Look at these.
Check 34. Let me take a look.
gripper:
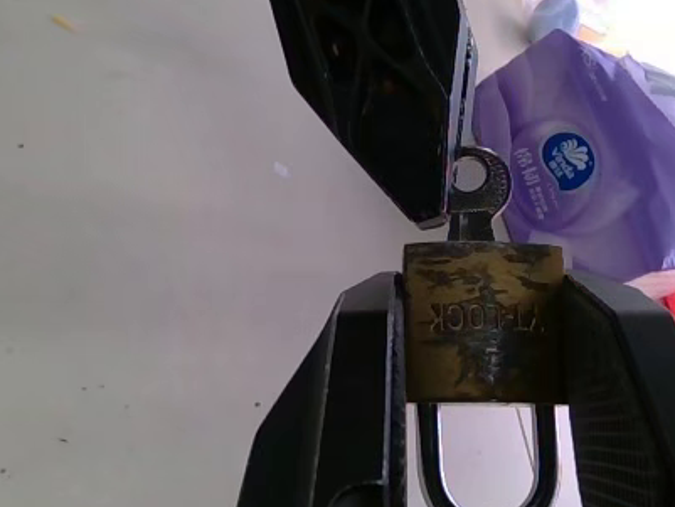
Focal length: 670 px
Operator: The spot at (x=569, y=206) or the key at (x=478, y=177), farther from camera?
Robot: The spot at (x=569, y=206).
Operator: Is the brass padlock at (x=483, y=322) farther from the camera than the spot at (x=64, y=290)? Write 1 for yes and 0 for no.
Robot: 0
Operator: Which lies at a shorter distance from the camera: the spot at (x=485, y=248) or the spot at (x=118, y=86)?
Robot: The spot at (x=485, y=248).
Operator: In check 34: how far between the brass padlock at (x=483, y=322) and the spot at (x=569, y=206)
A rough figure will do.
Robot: 8 in.
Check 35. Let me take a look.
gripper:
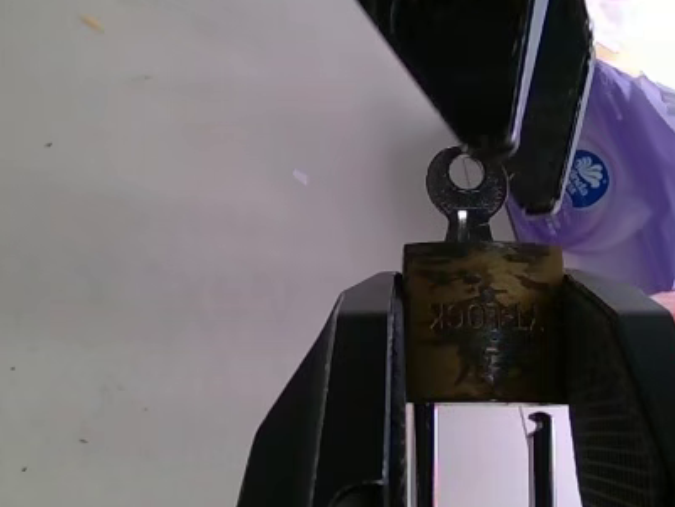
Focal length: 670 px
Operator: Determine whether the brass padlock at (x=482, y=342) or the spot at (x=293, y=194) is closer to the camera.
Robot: The brass padlock at (x=482, y=342).
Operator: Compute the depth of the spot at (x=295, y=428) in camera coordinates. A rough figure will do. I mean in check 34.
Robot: 3 in.
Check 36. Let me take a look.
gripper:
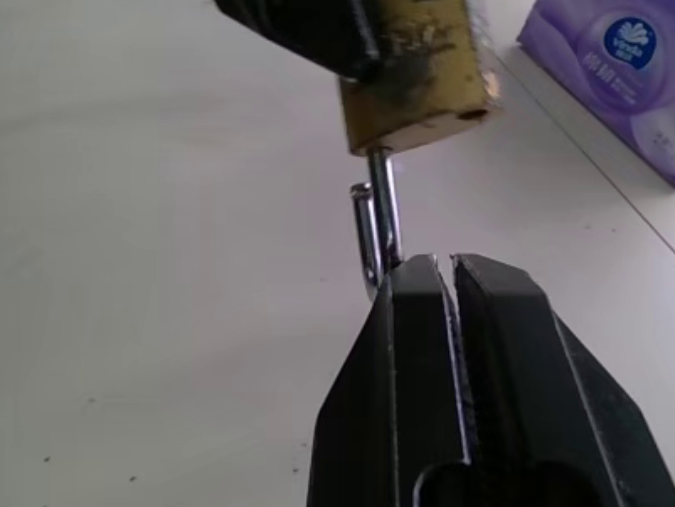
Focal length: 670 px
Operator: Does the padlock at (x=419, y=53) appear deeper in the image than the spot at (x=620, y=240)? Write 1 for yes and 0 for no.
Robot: 0
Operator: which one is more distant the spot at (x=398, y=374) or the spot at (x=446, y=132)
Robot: The spot at (x=446, y=132).
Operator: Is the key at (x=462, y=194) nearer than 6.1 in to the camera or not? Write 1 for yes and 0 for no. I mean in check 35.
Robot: 1
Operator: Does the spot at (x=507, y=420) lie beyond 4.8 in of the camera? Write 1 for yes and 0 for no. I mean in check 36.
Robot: 0
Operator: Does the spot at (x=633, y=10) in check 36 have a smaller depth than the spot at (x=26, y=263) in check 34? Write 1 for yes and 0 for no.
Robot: 0
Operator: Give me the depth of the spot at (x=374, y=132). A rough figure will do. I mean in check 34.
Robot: 4 in.
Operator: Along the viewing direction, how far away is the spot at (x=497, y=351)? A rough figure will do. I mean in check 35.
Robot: 4 in.
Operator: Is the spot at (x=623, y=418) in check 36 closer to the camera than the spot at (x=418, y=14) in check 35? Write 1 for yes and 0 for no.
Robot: 1
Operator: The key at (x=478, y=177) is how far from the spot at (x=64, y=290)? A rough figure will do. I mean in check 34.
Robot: 5 in.
